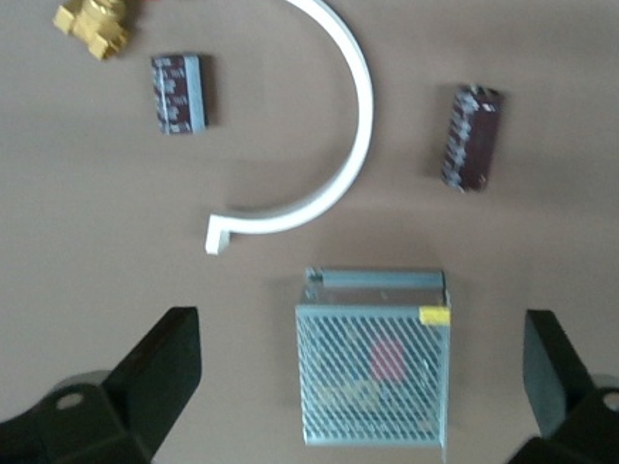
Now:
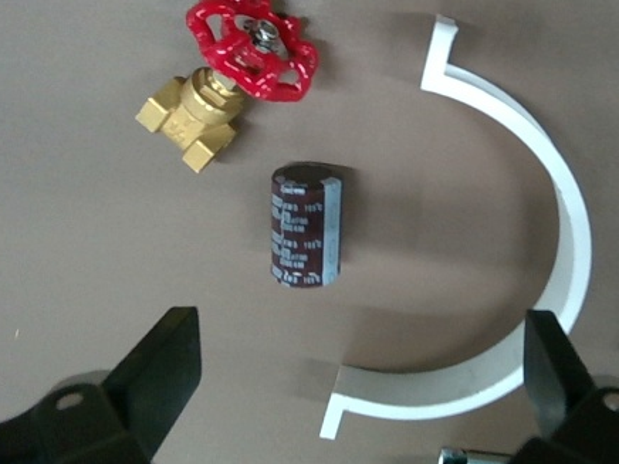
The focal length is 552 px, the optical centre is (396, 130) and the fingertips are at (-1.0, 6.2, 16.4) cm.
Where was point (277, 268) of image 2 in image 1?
[160, 122]
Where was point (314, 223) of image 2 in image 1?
[180, 85]
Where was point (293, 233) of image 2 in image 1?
[166, 94]
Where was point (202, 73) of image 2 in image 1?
out of view
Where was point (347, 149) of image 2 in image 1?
[206, 41]
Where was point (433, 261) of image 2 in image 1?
[277, 119]
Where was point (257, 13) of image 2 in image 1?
out of view
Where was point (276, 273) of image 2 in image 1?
[159, 125]
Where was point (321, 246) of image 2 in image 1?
[187, 102]
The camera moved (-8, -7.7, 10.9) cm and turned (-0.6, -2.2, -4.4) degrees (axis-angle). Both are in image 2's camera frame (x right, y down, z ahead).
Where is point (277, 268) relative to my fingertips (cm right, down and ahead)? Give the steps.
In image 1: (160, 122)
Lens distortion: small
With the camera's turn undone = (160, 122) rotated by (0.6, 2.2, 4.4) degrees = (186, 99)
Shift in y = 99 − 268 = -169 px
Pixels from centre = 99 − 130 = -31 px
Depth = (focal length × move down − pixels from centre × move ahead) / shift = (552 × (-7.7) − (-31) × 10.9) / (-169) = (-4250.4 − (-337.9)) / (-169) = -3912.5 / (-169) = 23.2 cm
Right of the camera = (x − centre x) × depth / focal length = (277 − 396) × 23.2 / 552 = -5.0 cm
Down from the camera = (y − centre y) × depth / focal length = (268 − 130) × 23.2 / 552 = 5.8 cm
Offset = (right, down, depth) − fingertips = (-5.0, 5.8, 23.2) − (-1.0, 6.2, 16.4) = (-4.0, -0.4, 6.8) cm
Would the fingertips close on that exact spot? no
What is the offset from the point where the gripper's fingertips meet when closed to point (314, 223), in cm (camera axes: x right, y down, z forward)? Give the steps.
In image 1: (180, 85)
Lens distortion: small
With the camera's turn undone = (180, 85) rotated by (0.6, 2.2, 4.4) degrees = (208, 64)
Shift in y = 64 − 223 = -159 px
Pixels from centre = 64 − 130 = -66 px
Depth = (focal length × move down − pixels from centre × move ahead) / shift = (552 × (-7.7) − (-66) × 10.9) / (-159) = (-4250.4 − (-719.4)) / (-159) = -3531 / (-159) = 22.2 cm
Right of the camera = (x − centre x) × depth / focal length = (314 − 396) × 22.2 / 552 = -3.3 cm
Down from the camera = (y − centre y) × depth / focal length = (223 − 130) × 22.2 / 552 = 3.7 cm
Offset = (right, down, depth) − fingertips = (-3.3, 3.7, 22.2) − (-1.0, 6.2, 16.4) = (-2.3, -2.5, 5.8) cm
Would the fingertips close on that exact spot? no
